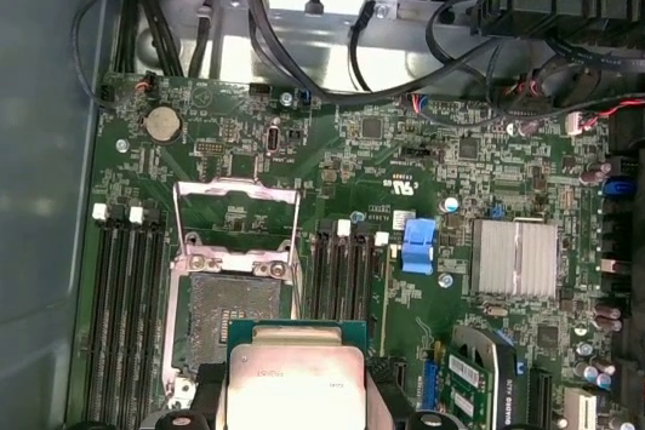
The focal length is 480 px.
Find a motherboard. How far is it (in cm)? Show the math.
Position in the image: (452, 238)
Edges: (84, 251), (601, 276)
Apparent span = √((601 - 84)² + (276 - 251)²) = 518 px
Real span ≈ 30.1 cm
Distance = focal length · real span / apparent span = 480 · 30.1 / 518 = 27.9 cm
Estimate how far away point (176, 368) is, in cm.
27.2
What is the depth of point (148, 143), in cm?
28.5
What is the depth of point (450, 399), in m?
0.241
